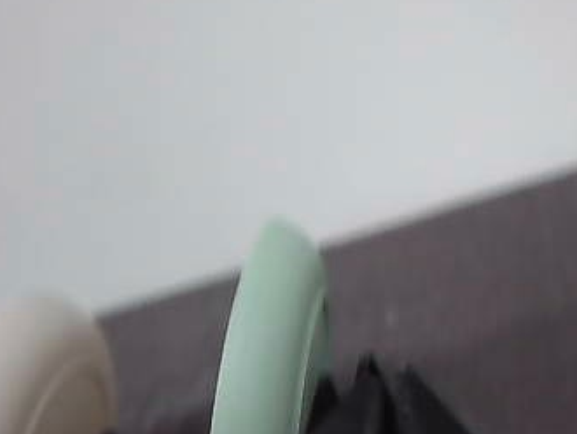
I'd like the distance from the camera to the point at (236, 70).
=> 76.4 cm
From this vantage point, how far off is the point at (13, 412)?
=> 40.2 cm
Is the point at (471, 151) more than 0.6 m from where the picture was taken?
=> yes
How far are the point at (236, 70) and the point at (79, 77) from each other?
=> 15.3 cm
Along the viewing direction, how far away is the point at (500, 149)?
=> 75.4 cm
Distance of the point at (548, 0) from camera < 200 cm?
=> yes
